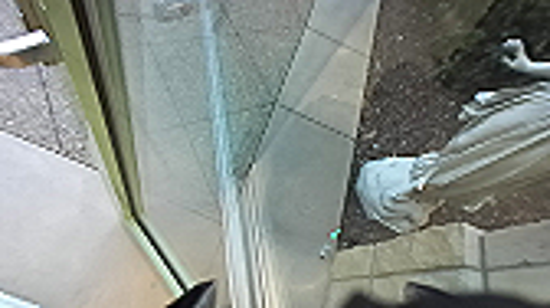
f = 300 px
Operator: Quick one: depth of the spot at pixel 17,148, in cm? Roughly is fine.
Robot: roughly 117 cm
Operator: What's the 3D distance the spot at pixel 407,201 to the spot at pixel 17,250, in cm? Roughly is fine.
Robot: roughly 139 cm
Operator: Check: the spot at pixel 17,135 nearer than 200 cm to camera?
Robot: yes
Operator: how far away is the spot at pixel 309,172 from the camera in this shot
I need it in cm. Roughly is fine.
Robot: roughly 141 cm
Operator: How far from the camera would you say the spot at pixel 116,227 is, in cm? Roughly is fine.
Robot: roughly 118 cm
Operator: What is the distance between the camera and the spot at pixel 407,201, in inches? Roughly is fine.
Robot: roughly 40 in
